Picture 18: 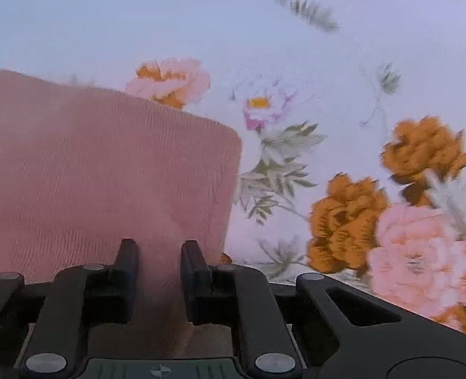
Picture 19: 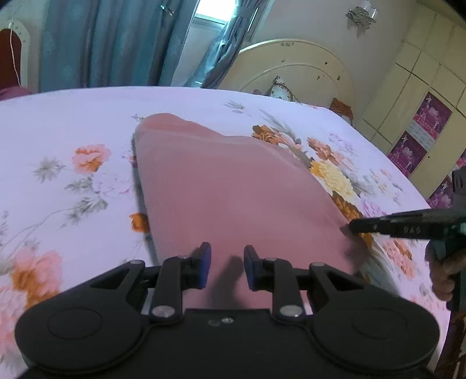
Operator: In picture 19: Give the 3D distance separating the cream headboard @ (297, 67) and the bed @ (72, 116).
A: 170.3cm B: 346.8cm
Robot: A
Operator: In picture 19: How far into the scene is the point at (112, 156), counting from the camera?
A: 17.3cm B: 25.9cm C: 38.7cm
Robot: B
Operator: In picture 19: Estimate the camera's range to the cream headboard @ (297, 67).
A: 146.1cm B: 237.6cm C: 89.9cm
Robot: A
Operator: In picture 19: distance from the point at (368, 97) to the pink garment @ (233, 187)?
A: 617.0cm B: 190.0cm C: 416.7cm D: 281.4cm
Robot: D
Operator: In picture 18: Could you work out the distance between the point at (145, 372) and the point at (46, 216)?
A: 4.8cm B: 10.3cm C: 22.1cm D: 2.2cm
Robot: B
